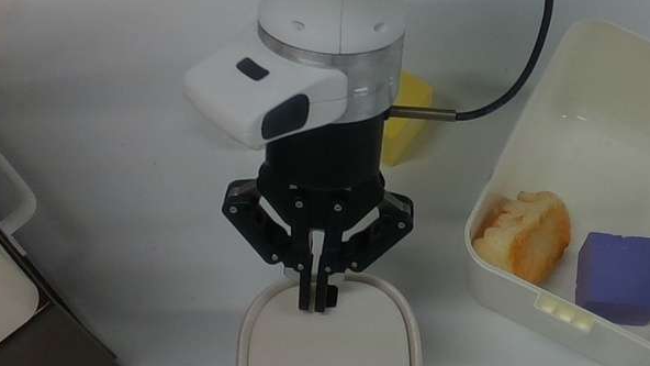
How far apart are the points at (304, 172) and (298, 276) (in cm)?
11.7
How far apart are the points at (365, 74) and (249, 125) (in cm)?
7.4
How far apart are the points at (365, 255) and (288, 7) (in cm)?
20.2
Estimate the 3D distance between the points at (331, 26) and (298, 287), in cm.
23.1
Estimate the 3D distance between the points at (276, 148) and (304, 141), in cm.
2.7
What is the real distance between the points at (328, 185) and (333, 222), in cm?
4.8
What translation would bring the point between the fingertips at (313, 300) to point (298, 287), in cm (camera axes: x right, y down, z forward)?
-0.9, -1.2, -1.7
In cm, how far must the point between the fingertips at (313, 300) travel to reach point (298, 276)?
3.1
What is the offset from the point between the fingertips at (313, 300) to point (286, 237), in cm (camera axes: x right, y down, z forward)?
-1.6, -4.8, -2.8
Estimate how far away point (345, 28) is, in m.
0.54
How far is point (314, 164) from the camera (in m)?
0.60
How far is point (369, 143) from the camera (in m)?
0.60
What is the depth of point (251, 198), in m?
0.65
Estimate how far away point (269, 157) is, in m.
0.62
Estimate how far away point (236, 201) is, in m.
0.65
